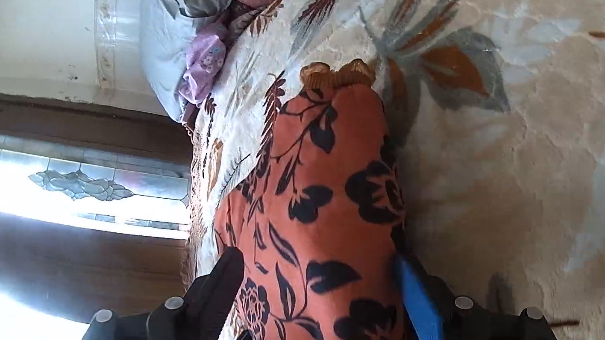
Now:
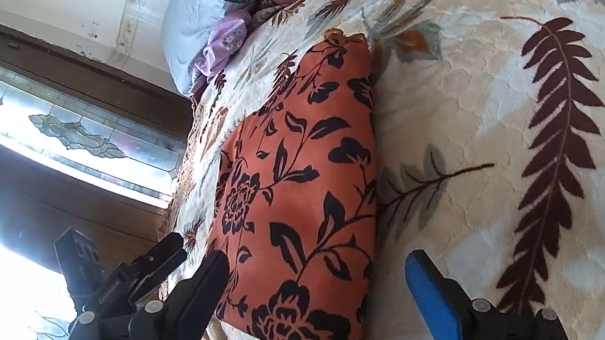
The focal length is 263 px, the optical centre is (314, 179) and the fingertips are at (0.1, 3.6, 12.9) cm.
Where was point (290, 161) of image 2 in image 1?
[296, 301]
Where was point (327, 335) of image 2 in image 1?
out of view
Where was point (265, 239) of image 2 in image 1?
out of view
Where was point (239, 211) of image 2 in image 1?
[255, 325]
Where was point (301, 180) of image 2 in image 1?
[314, 335]
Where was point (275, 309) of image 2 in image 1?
out of view
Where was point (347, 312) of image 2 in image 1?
out of view
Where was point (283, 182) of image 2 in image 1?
[294, 325]
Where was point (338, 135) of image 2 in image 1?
[344, 295]
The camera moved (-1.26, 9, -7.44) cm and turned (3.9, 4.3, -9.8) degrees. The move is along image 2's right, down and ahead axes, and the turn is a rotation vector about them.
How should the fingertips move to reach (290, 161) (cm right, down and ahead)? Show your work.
In image 1: (296, 301)
Lens distortion: small
Corrected for the turn = (296, 301) rotated by (-3.9, -4.3, 9.8) degrees = (252, 318)
Shift in y = 318 − 161 = 157 px
Pixels from centre = 318 − 179 = 139 px
Depth = (focal length × move down − pixels from centre × move ahead) ÷ shift = (263 × 9 − 139 × (-7.44)) ÷ 157 = (2367 − (-1034.16)) ÷ 157 = 3401.16 ÷ 157 = 21.7 cm
Right of the camera = (x − centre x) × depth ÷ focal length = (290 − 314) × 21.7 ÷ 263 = -2.0 cm
Down from the camera = (y − centre y) × depth ÷ focal length = (161 − 179) × 21.7 ÷ 263 = -1.5 cm
From the fingertips = (right, down, depth) − fingertips = (-2.0, -1.5, 21.7) − (0.1, 3.6, 12.9) = (-2.1, -5.1, 8.8) cm
If I closed now, would that point be between the fingertips? no
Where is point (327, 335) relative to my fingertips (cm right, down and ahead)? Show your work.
In image 1: out of view, so can't triangulate
Estimated depth ≈ 13.3 cm
Right of the camera ≈ 0.7 cm
Down from the camera ≈ 9.1 cm
From the fingertips = (right, down, depth) − fingertips = (0.7, 9.1, 13.3) − (0.1, 3.6, 12.9) = (0.6, 5.5, 0.4) cm
If I closed now, would that point be between the fingertips? no
